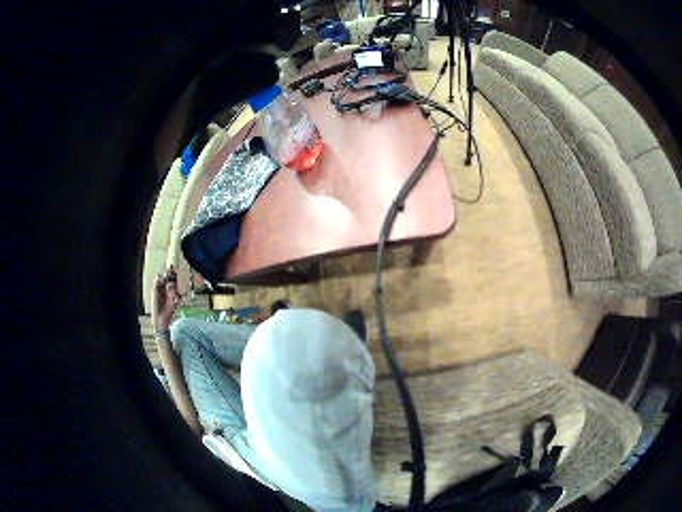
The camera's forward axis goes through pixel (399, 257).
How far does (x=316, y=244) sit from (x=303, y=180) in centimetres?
13.3

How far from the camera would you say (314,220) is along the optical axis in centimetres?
25.6

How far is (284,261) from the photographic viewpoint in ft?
0.822

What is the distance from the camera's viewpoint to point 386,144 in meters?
0.265

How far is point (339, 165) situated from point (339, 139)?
69 millimetres

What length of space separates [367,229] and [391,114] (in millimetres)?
259

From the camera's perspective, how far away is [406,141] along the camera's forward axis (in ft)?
0.862

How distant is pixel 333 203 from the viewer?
25.7 centimetres

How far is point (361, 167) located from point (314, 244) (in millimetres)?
147

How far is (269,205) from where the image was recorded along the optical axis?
0.883ft

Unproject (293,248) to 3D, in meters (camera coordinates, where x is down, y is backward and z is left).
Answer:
(-0.016, -0.252, 0.176)

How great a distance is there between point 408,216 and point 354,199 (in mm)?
88

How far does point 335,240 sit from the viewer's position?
24.7 centimetres

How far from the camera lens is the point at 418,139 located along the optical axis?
0.262 meters

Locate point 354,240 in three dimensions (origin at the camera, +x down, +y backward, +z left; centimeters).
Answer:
(-2.6, -24.5, 6.5)

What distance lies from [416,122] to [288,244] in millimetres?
324

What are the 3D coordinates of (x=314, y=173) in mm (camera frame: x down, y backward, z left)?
(-153, -269, 156)

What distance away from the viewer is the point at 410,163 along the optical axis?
10.05 inches
